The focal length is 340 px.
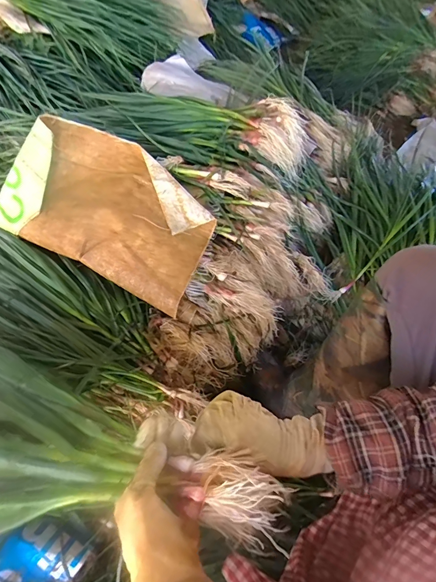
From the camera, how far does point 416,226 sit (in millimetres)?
735

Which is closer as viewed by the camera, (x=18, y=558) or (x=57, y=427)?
(x=57, y=427)

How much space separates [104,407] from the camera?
53.2 centimetres

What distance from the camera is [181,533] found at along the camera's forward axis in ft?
0.964

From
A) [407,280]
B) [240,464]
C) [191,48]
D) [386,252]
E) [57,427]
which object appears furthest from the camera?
[191,48]

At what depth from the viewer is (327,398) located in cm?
57.2

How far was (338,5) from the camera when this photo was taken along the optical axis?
1708mm

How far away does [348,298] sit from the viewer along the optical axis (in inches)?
28.66

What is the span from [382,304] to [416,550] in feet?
0.906

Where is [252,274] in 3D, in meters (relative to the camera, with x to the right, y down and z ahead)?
(0.065, -0.031, 0.646)

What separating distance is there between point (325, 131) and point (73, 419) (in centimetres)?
86.6

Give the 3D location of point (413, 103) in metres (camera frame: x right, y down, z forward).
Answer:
(0.821, -0.786, 1.437)

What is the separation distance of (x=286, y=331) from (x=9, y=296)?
1.970 feet

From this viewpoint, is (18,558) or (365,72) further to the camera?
(365,72)

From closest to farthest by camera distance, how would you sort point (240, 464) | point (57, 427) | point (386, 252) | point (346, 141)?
point (240, 464) → point (57, 427) → point (386, 252) → point (346, 141)

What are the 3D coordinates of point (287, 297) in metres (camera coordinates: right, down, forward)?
(0.149, 0.015, 0.724)

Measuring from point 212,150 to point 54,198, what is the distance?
34.5 cm

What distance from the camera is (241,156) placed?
2.425ft

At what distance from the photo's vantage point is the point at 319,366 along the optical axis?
57.8 cm

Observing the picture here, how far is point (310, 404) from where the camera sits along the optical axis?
0.592 metres

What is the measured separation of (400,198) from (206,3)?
136.2 centimetres

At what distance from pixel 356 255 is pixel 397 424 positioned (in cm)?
47.0

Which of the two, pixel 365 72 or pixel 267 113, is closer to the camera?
pixel 267 113
